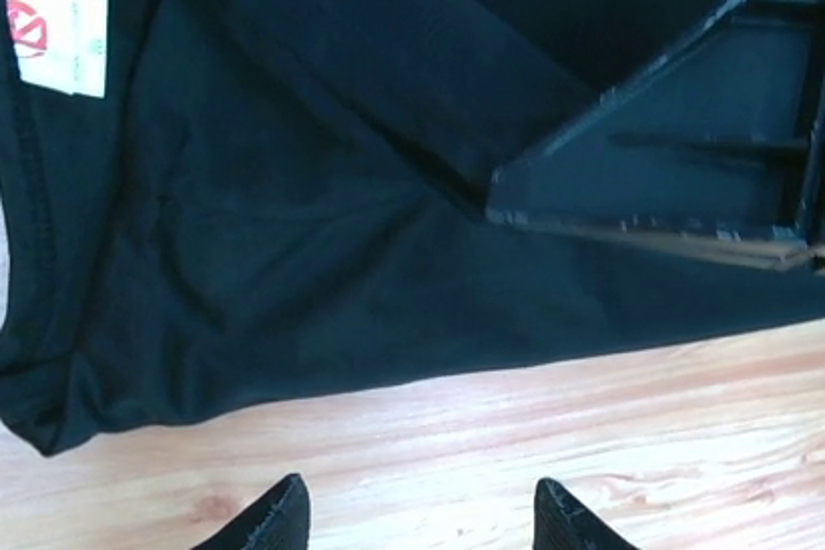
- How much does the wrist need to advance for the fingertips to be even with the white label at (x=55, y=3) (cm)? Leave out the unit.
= 13.6
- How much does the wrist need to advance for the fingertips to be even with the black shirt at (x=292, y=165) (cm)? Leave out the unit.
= 13.8
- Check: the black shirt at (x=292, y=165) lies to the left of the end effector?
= yep
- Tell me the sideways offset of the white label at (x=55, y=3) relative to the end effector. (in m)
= 0.101 to the left
